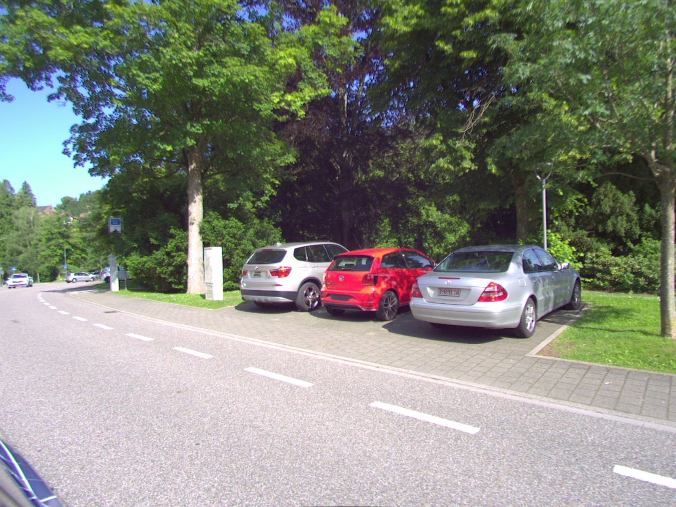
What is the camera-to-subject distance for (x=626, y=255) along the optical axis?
18.1 metres

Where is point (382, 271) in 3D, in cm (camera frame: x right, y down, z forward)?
(91, 35, 856)

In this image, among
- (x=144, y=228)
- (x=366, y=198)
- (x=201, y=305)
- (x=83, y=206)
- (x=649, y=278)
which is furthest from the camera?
(x=83, y=206)

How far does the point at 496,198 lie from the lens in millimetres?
15894

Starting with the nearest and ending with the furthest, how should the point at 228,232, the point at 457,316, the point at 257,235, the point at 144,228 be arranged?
the point at 457,316 → the point at 228,232 → the point at 257,235 → the point at 144,228

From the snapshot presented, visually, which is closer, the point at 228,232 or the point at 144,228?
the point at 228,232

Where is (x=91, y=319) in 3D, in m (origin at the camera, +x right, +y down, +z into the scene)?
(-6.40, 1.67, 11.12)

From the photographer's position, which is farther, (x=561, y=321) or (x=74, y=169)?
(x=74, y=169)

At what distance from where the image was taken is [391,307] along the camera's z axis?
864 cm

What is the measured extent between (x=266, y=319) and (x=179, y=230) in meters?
10.2

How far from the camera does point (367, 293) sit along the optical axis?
8.29 metres

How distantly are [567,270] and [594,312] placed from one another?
1118mm

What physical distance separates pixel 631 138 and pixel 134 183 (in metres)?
23.5

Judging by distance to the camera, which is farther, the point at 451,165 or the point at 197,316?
the point at 451,165

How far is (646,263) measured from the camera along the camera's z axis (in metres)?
14.5

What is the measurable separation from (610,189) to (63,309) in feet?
69.0

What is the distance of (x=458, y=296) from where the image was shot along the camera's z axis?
631 centimetres

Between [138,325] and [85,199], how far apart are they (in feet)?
98.1

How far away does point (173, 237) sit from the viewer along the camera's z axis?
18.6 meters

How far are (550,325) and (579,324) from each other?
51 cm

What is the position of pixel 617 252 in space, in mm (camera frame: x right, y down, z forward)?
(12758, -47, 18941)

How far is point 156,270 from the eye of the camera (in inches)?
727

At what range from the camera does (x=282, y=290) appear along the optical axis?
9741 millimetres
